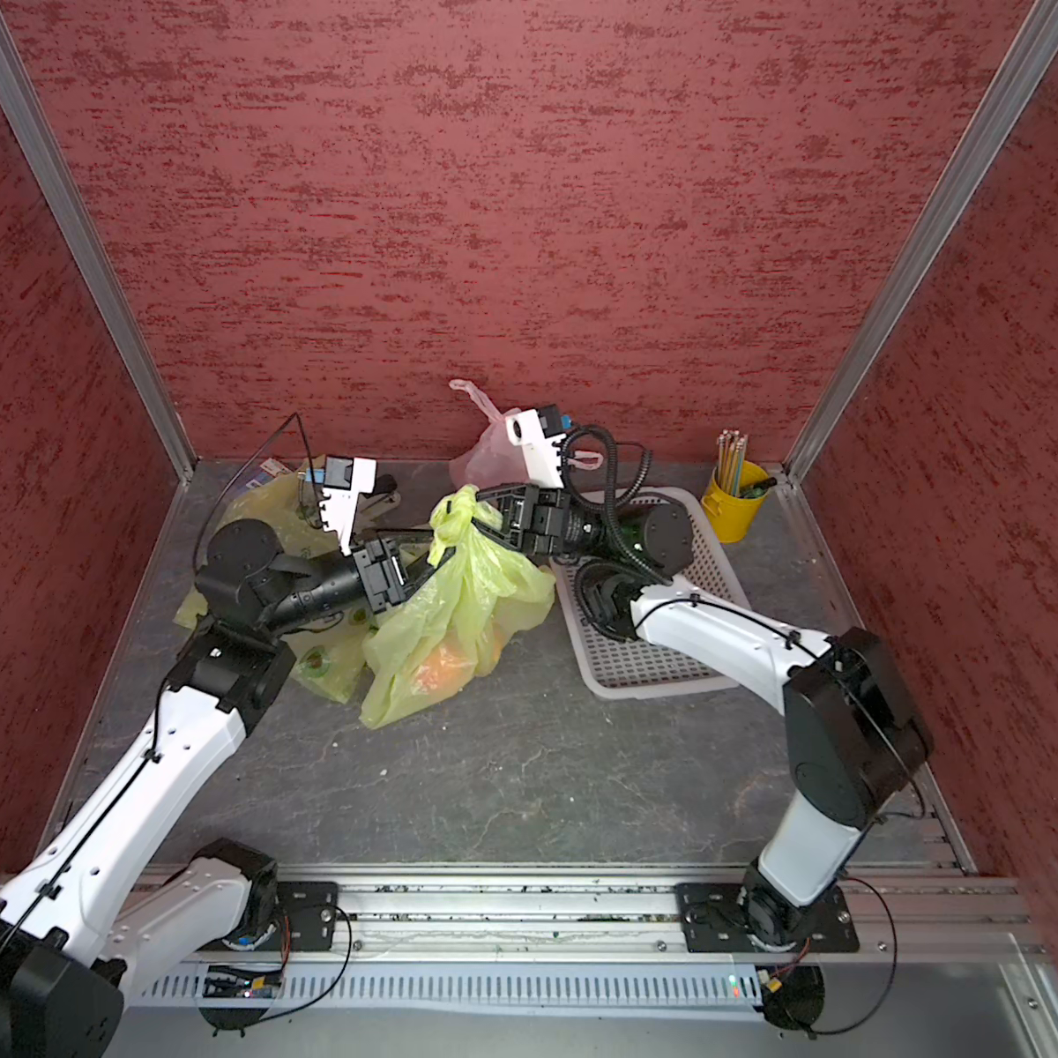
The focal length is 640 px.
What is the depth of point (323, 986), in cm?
71.5
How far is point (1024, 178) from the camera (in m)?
0.771
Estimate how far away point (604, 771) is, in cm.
87.2
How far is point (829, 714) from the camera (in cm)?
46.8
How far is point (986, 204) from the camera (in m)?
0.830
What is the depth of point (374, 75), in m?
0.760
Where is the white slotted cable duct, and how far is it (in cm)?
(179, 985), 71.6 cm
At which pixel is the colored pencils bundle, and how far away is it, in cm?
(732, 444), 102.4 cm
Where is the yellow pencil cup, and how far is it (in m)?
(735, 518), 1.071 m
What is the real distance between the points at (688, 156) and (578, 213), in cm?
15.2
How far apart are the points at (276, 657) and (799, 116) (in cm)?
89.1
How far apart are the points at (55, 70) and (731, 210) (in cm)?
87.8
